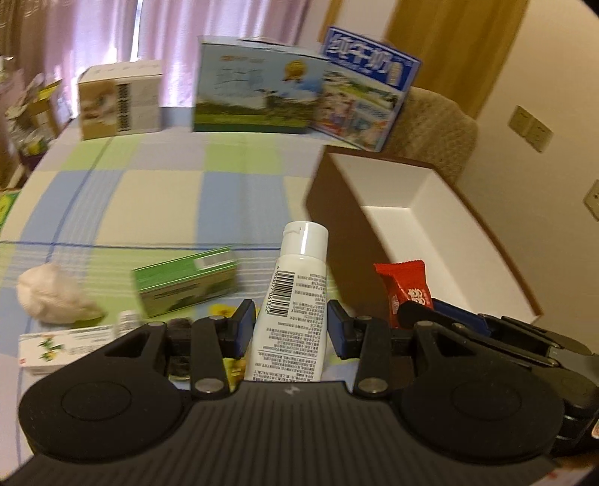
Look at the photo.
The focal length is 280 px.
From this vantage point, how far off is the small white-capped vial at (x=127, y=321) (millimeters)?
237
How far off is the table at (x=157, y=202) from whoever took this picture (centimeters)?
38.9
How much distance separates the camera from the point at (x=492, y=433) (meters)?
0.036
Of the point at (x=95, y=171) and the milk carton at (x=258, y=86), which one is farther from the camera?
milk carton at (x=258, y=86)
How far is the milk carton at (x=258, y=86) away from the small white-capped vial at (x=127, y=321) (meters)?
0.494
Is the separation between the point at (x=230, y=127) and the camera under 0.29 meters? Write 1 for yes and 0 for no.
0
